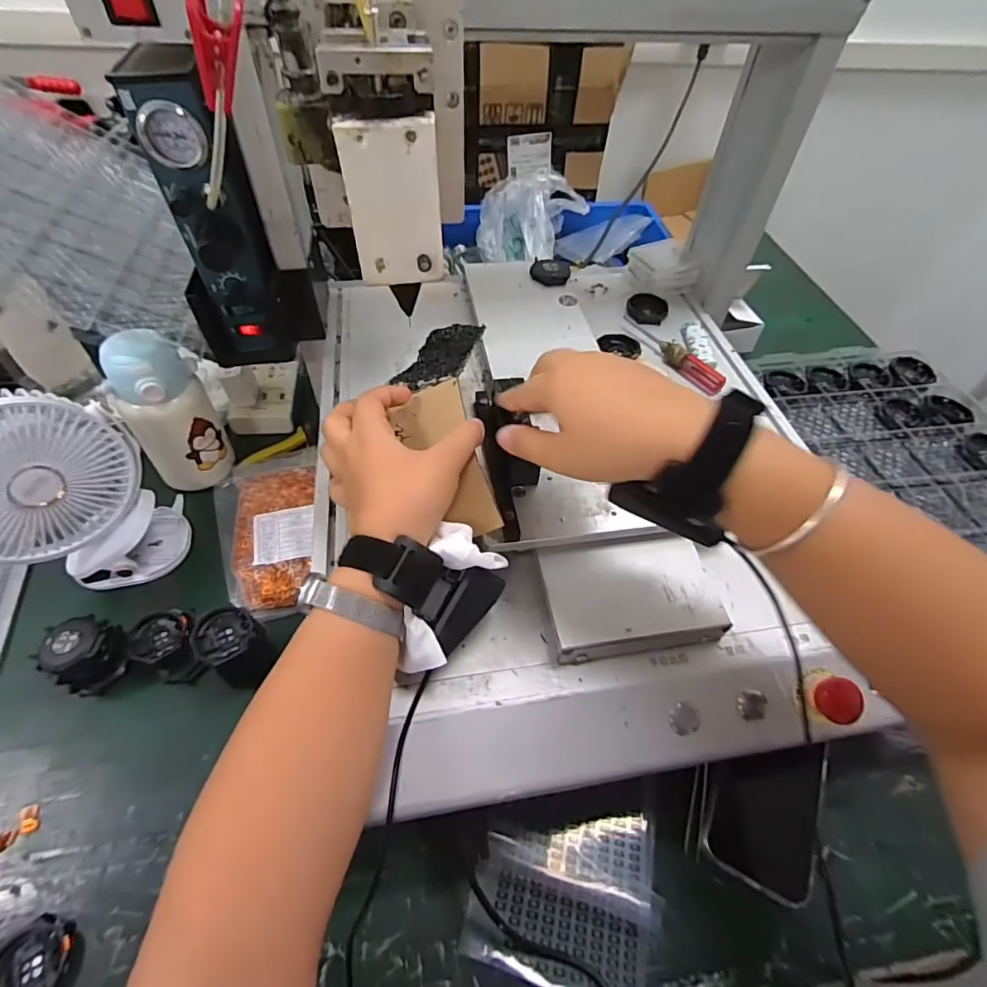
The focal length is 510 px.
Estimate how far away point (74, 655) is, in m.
0.427
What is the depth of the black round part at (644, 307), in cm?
60.7
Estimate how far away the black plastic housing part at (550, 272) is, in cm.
61.0
